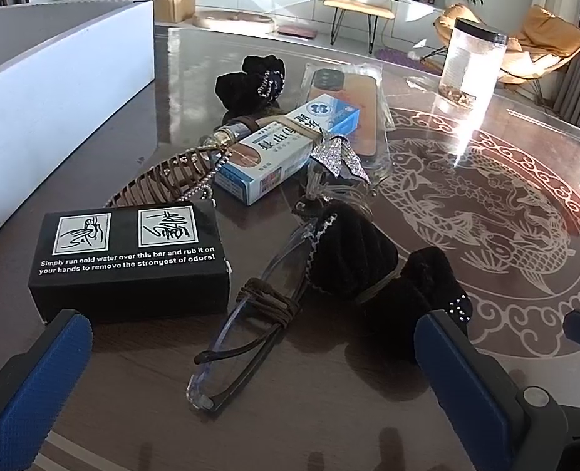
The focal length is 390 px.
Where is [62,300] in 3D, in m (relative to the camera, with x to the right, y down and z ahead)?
(-0.113, 0.035, 0.168)

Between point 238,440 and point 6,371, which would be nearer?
point 6,371

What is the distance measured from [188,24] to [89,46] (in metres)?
2.613

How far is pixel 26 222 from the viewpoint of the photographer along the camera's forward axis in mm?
230

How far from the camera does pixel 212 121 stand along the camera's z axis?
36.4 cm

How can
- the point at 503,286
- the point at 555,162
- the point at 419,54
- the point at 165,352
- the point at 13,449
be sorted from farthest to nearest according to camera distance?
the point at 419,54 > the point at 555,162 > the point at 503,286 > the point at 165,352 > the point at 13,449

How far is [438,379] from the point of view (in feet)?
0.312

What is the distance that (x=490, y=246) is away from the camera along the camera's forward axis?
284mm

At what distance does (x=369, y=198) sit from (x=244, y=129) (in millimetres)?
118

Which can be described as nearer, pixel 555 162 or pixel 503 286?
pixel 503 286

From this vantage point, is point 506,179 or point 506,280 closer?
point 506,280

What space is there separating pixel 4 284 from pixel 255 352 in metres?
0.160

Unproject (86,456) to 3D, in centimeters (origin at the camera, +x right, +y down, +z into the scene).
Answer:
(-8.8, 10.3, 13.7)

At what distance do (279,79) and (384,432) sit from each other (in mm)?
352

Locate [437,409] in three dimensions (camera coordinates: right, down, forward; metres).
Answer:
(0.080, 0.093, 0.181)

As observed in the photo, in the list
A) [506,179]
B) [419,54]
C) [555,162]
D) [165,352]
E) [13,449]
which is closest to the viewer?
[13,449]

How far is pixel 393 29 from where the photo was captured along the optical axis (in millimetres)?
2507

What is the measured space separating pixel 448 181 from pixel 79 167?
0.332 metres

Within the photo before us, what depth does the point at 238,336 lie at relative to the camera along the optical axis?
20.0cm

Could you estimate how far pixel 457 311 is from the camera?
0.621ft

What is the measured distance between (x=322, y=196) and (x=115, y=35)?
253 mm

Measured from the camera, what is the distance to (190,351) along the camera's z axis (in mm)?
189

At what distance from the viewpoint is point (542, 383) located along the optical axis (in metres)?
0.195
